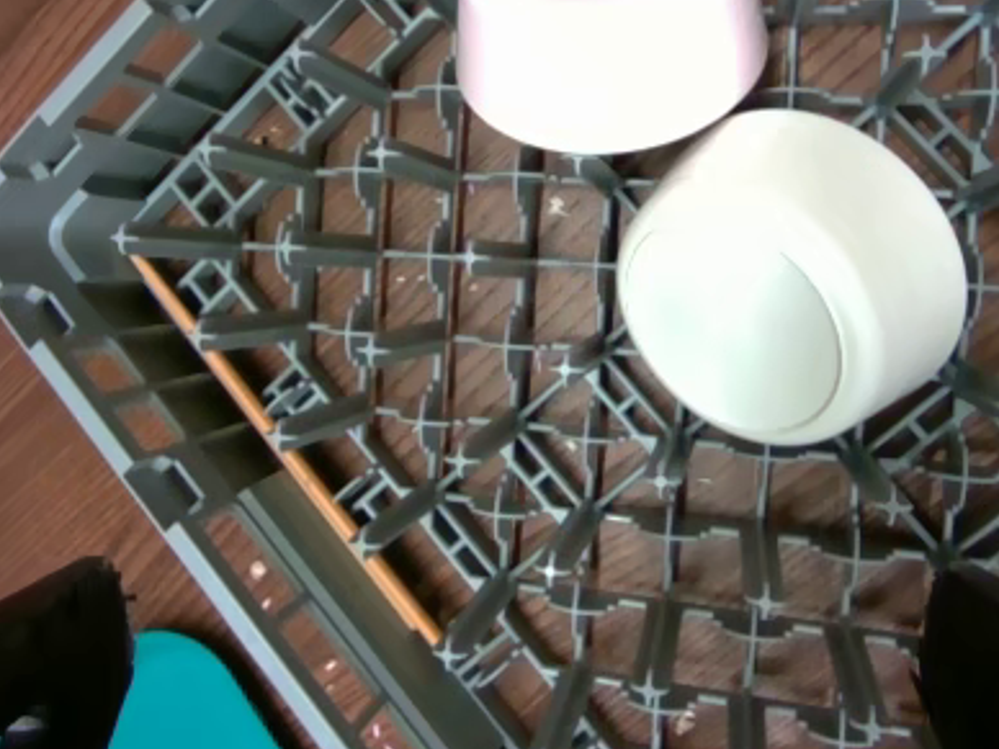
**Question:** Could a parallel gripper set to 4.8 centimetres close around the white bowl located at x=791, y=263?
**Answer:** Nope

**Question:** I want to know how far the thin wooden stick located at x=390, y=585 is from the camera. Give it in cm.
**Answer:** 38.5 centimetres

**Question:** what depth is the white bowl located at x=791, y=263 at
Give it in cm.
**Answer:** 24.8 centimetres

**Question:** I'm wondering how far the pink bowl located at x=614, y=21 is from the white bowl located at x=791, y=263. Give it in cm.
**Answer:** 9.4 centimetres

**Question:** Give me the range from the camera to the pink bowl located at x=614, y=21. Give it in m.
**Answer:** 0.264 metres

